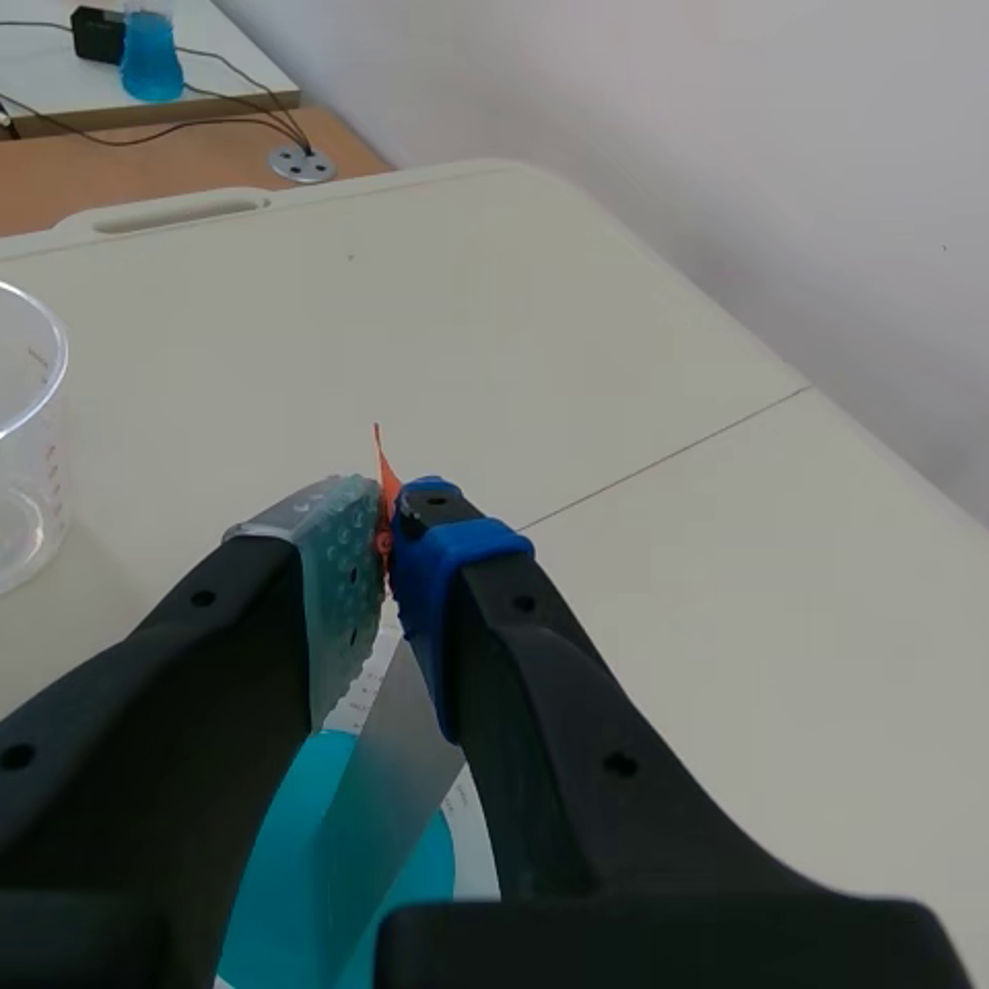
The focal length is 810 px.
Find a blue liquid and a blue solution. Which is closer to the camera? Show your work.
Blue liquid: at (149, 71), depth ≈ 90.0 cm
Blue solution: at (273, 948), depth ≈ 21.9 cm
Compare the depths: 21.9 < 90.0
Closer: blue solution
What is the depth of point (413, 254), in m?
0.48
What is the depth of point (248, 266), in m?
0.43
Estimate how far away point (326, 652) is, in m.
0.11
